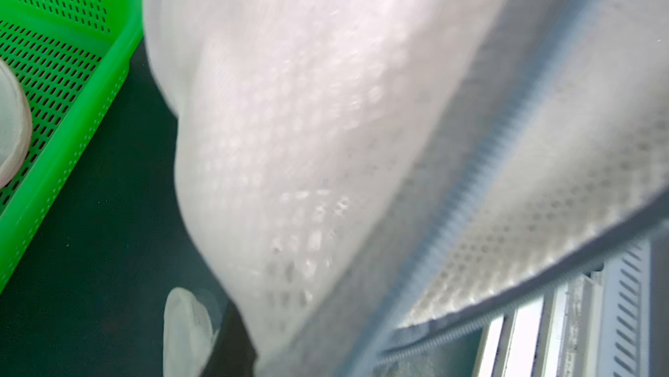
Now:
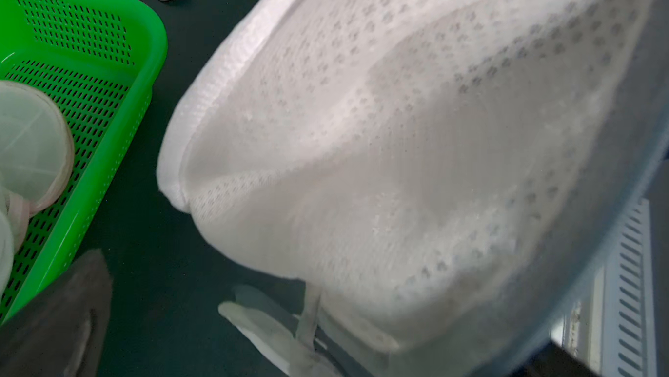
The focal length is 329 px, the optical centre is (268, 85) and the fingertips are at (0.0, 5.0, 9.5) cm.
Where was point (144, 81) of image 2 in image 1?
[120, 52]
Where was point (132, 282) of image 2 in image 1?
[92, 284]
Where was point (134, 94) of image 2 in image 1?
[107, 66]
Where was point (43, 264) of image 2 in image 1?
out of view
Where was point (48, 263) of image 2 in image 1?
out of view
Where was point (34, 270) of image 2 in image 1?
out of view
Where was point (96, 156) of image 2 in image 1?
[57, 136]
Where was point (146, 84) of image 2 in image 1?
[122, 56]
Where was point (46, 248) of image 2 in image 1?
out of view
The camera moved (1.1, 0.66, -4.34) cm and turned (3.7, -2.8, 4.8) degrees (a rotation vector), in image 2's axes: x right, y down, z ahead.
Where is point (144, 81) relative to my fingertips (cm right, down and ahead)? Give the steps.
Same point in image 1: (120, 52)
Lens distortion: small
Corrected for the turn = (120, 52) rotated by (-3.7, 2.8, -4.8) degrees = (138, 85)
Parallax in x = 138 − 144 = -6 px, too small to triangulate
Depth by eye ≈ 29.3 cm
Right of the camera = (x − centre x) × depth / focal length = (144 − 268) × 29.3 / 329 = -11.0 cm
Down from the camera = (y − centre y) × depth / focal length = (81 − 85) × 29.3 / 329 = -0.4 cm
Offset = (right, down, depth) − fingertips = (-11.0, -0.4, 29.3) − (0.0, 5.0, 9.5) = (-11.0, -5.4, 19.8) cm
Would closing now pinch that exact spot? no
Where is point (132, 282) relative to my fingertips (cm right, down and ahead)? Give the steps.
Same point in image 1: (92, 284)
Lens distortion: small
Corrected for the turn = (92, 284) rotated by (-3.7, 2.8, -4.8) degrees = (123, 323)
Parallax in y = 323 − 282 = 41 px
Pixels from centre = 323 − 85 = 238 px
Depth = (focal length × move down − pixels from centre × move ahead) / parallax = (329 × 0.66 − 238 × (-4.34)) / 41 = (217.14 − (-1032.92)) / 41 = 1250.06 / 41 = 30.5 cm
Right of the camera ≈ -12.6 cm
Down from the camera ≈ 17.2 cm
Offset = (right, down, depth) − fingertips = (-12.6, 17.2, 30.5) − (0.0, 5.0, 9.5) = (-12.6, 12.2, 21.0) cm
Would closing now pinch that exact spot? no
